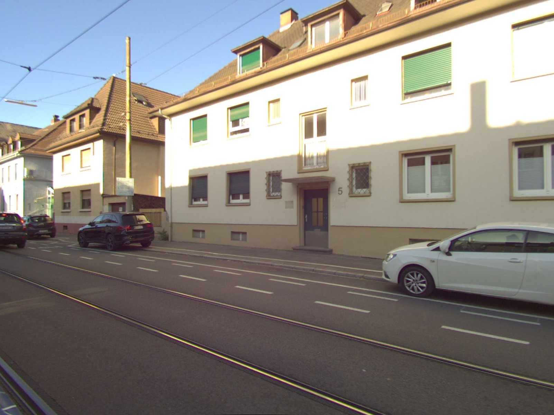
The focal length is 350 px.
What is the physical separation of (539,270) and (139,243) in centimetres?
1347

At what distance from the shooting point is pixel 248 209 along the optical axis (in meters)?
14.4

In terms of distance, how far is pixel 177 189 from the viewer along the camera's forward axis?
57.4 ft

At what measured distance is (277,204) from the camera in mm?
13516

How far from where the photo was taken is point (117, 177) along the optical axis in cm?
2360

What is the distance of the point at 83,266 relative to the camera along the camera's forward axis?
10031 millimetres

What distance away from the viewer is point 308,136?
47.4 feet

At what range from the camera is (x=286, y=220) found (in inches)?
521

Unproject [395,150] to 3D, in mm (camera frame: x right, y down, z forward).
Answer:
(3593, -1701, 10773)

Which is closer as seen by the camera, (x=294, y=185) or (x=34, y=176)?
(x=294, y=185)

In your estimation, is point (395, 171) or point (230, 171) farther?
point (230, 171)

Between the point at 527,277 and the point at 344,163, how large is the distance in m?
6.82

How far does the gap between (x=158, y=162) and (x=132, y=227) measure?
13.0 meters

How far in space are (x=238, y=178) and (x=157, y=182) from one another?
13345 mm

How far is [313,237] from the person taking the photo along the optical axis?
42.1ft

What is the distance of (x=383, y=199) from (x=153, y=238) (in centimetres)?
983

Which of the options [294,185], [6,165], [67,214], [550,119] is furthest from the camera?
[6,165]

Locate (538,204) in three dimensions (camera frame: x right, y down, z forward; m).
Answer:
(6.26, -0.08, 8.71)

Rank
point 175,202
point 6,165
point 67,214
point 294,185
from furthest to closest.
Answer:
1. point 6,165
2. point 67,214
3. point 175,202
4. point 294,185

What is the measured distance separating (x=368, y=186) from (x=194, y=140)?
9404 mm

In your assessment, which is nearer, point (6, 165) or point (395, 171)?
point (395, 171)

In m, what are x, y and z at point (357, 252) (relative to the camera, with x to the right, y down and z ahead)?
(2.61, 1.43, 11.51)

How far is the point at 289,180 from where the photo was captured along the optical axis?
12236 mm
